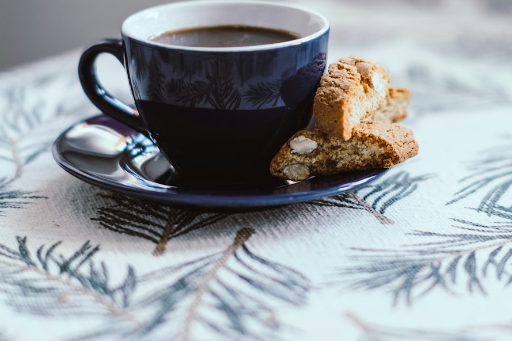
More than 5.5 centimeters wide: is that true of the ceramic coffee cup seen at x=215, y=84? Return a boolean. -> True
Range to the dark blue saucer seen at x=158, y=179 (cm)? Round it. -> 44 centimeters.
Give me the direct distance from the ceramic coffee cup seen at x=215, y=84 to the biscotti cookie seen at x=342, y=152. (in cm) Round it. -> Just about 6 centimeters.
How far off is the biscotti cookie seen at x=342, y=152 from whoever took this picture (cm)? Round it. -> Somewhere near 43 centimeters.
